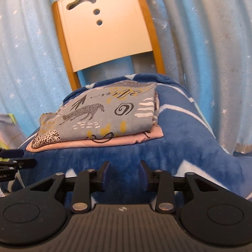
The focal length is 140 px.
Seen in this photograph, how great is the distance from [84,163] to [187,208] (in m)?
0.139

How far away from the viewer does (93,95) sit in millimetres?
282

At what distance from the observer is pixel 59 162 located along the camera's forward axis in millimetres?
178

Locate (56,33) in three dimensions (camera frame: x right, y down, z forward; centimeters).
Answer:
(-24.8, -33.7, 40.3)

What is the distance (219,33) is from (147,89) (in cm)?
26.2

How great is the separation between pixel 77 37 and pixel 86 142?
1.326 feet

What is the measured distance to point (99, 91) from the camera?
0.290 m

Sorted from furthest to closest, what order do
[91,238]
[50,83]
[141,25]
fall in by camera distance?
[50,83] > [141,25] > [91,238]

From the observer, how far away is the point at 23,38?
37.2 centimetres

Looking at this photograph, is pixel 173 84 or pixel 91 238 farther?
pixel 173 84

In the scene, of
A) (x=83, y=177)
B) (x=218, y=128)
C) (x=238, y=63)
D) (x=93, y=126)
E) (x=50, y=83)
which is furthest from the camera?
(x=50, y=83)

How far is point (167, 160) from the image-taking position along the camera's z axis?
5.80 inches

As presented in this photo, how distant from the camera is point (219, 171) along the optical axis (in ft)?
0.390

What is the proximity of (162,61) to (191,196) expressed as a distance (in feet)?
1.350

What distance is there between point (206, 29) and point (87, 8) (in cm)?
37.3

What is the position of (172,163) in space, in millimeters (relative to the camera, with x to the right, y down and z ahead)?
(48, 39, 142)

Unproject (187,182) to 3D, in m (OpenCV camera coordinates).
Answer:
(0.037, 0.033, 0.077)

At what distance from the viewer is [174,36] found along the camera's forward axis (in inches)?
14.71

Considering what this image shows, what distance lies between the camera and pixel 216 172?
0.390ft

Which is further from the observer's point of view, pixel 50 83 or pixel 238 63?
pixel 50 83

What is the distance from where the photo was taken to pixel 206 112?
459mm

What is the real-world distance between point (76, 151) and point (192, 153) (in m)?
0.145

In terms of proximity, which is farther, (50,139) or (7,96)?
(7,96)
